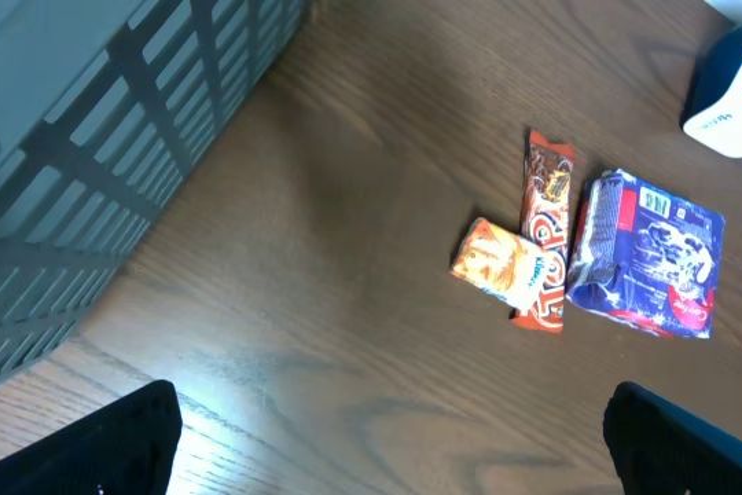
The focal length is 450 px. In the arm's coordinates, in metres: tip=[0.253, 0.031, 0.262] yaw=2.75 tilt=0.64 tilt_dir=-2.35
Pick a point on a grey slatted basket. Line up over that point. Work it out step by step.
Grey slatted basket: at (55, 212)
Spot straight below the gripper: (294, 333)
Error right in the picture ≈ -0.105 m
Error up in the picture ≈ 0.056 m
Picture right, in the arm's axes = (cos(yaw), sin(yaw)) = (cos(2.75), sin(2.75)) = (-0.924, 0.382)
Picture up, in the arm's axes = (-sin(yaw), cos(yaw)) = (-0.382, -0.924)
Move = error right × picture right + error up × picture up = -0.105 × (-0.924, 0.382) + 0.056 × (-0.382, -0.924) = (0.076, -0.092) m
Goal = tip + move = (0.253, 0.031) + (0.076, -0.092) = (0.329, -0.061) m
Length of the move = √(0.076² + (-0.092)²) = 0.119 m
Lined up before moving (within 0.02 m)? 0.119 ≥ 0.02, so no
